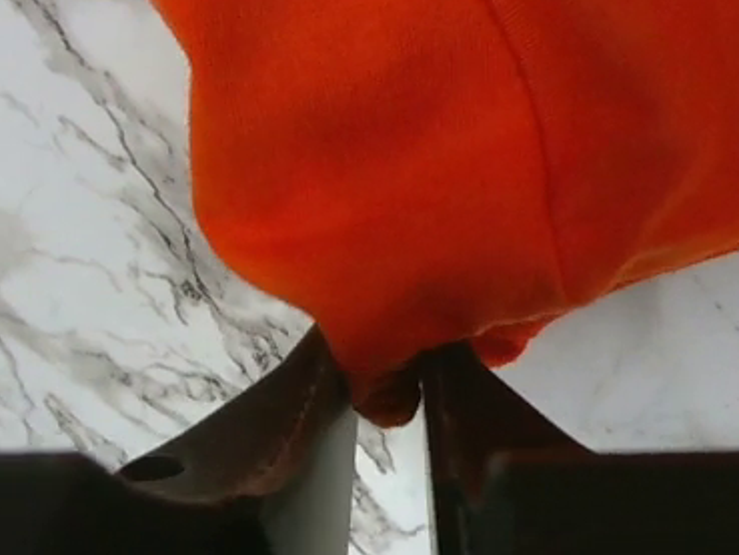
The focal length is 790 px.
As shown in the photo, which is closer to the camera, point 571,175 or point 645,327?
point 571,175

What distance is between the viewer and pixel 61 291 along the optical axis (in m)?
0.196

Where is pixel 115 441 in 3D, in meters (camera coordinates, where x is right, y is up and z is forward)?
(-0.073, -0.047, 0.234)

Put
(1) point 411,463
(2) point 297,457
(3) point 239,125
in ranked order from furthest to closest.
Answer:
(1) point 411,463 → (3) point 239,125 → (2) point 297,457

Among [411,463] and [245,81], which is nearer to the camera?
[245,81]

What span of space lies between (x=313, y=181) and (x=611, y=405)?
89 mm

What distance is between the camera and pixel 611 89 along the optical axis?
0.298 feet

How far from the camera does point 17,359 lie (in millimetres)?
223

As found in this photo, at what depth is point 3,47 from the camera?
0.496ft

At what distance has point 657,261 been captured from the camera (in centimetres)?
11.2

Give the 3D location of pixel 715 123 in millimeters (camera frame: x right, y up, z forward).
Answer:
(42, 19, 92)

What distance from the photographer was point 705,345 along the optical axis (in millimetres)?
143

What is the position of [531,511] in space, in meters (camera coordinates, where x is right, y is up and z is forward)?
(0.007, -0.010, 0.033)

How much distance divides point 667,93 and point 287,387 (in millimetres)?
59

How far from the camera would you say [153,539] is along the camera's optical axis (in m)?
0.047

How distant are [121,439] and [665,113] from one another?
18.8 cm

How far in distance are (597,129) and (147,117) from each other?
0.092m

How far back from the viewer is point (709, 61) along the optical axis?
8.9 cm

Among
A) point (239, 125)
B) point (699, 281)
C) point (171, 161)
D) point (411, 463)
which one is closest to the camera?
point (239, 125)

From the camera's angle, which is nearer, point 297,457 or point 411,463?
point 297,457

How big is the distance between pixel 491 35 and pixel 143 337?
13.4cm

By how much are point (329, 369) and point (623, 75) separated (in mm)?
56

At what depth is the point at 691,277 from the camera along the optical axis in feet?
0.439
